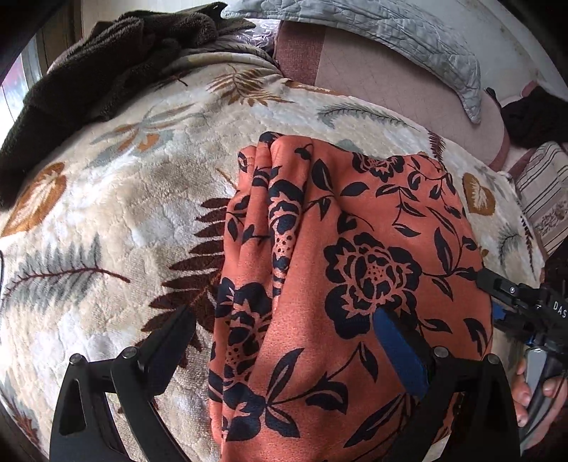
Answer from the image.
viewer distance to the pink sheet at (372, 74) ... 13.7 inches
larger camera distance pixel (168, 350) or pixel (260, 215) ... pixel (260, 215)
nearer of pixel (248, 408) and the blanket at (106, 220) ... pixel (248, 408)
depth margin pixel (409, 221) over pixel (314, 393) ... 2.8 inches
